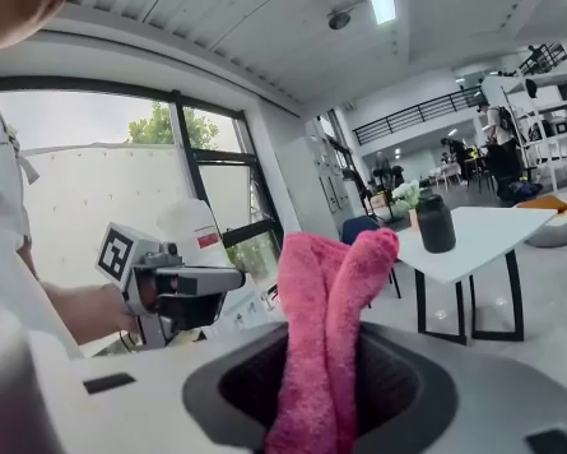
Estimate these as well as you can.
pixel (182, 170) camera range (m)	1.61
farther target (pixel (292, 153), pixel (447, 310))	pixel (292, 153)
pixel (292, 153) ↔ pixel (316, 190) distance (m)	0.51
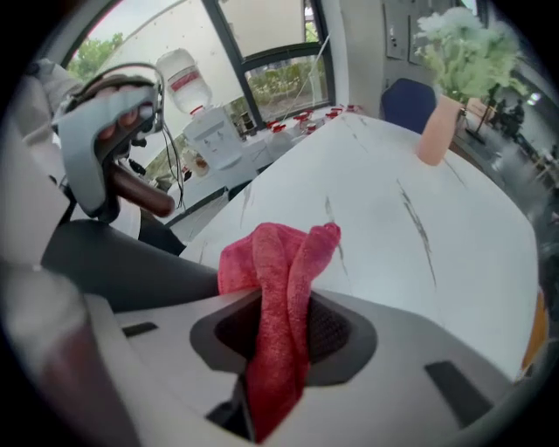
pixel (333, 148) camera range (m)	0.24
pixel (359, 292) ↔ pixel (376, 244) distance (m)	0.06
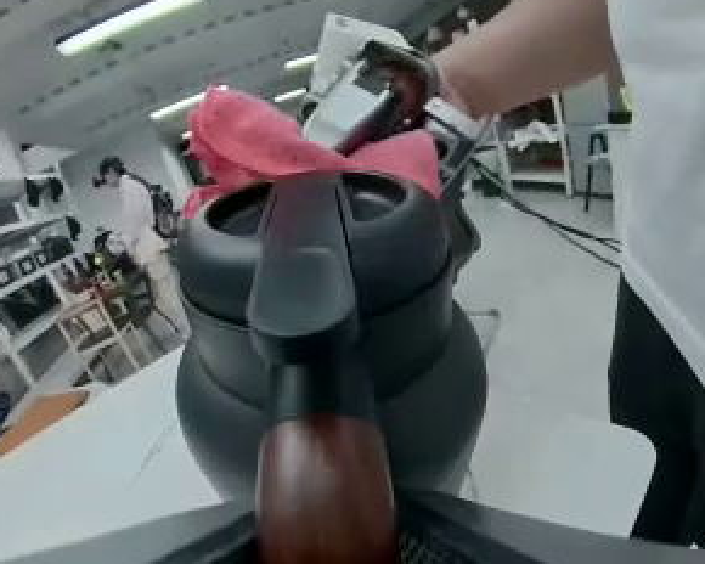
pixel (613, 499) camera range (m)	0.19
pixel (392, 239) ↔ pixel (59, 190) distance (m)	4.30
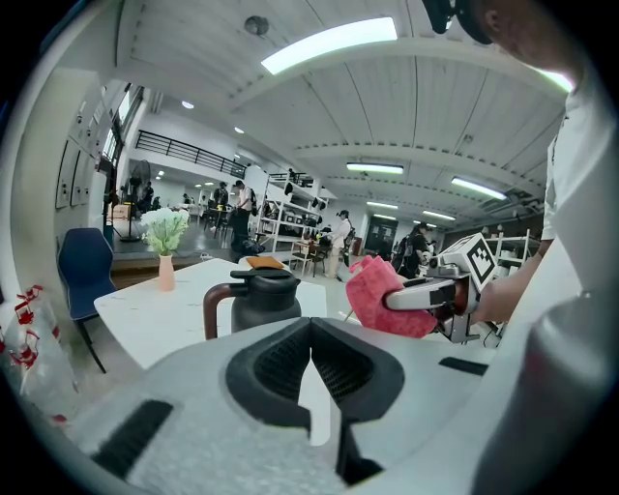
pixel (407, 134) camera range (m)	1.78
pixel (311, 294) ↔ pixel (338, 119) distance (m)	2.68
